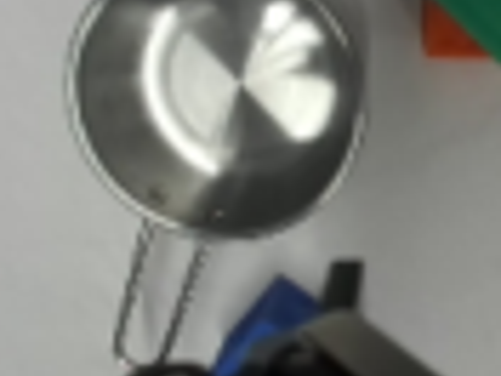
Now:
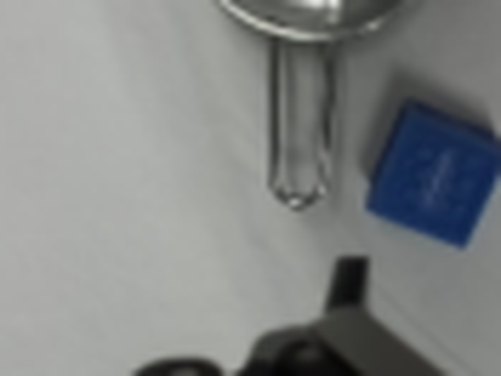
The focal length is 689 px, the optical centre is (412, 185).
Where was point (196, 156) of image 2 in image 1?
[57, 273]
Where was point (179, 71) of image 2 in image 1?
[59, 192]
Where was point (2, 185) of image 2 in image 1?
out of view
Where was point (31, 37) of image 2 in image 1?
out of view
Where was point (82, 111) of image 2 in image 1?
out of view
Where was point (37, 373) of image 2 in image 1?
out of view
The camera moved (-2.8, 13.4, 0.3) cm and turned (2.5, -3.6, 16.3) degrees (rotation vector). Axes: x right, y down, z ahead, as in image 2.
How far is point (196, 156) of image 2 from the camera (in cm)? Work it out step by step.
Same point in image 1: (57, 273)
Lens distortion: small
Without the rotation = (57, 273) rotated by (-2.5, 3.6, -16.3) degrees = (148, 389)
Disparity in y = 389 - 156 = 233 px
Pixels from centre = 389 - 185 = 204 px
Depth = (focal length * move down - pixels from centre * move ahead) / disparity = (689 * 13.4 - 204 * 0.3) / 233 = (9232.6 - 61.2) / 233 = 9171.4 / 233 = 39.4 cm
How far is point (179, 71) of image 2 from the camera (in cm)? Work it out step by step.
Same point in image 1: (59, 192)
Lens distortion: small
Without the rotation = (59, 192) rotated by (-2.5, 3.6, -16.3) degrees = (130, 312)
Disparity in y = 312 - 71 = 241 px
Pixels from centre = 312 - 185 = 127 px
Depth = (focal length * move down - pixels from centre * move ahead) / disparity = (689 * 13.4 - 127 * 0.3) / 241 = (9232.6 - 38.1) / 241 = 9194.5 / 241 = 38.2 cm
